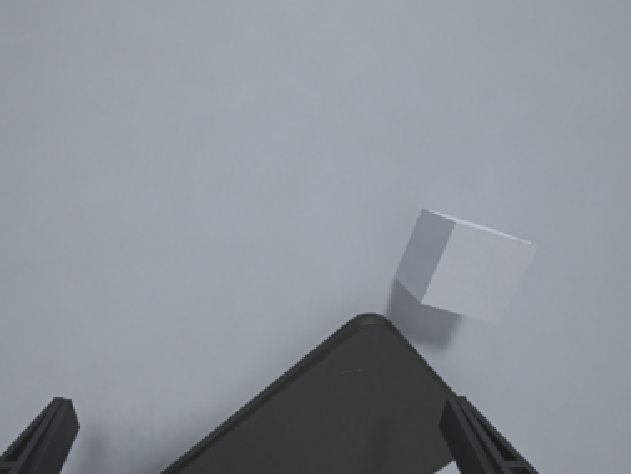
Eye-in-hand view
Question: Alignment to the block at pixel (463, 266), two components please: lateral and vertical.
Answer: 6.1 cm right and 3.2 cm up to line up with the block at pixel (463, 266).

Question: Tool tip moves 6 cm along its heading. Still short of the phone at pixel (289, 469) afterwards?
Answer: nope

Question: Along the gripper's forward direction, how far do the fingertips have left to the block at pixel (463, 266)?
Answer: 2.7 cm.

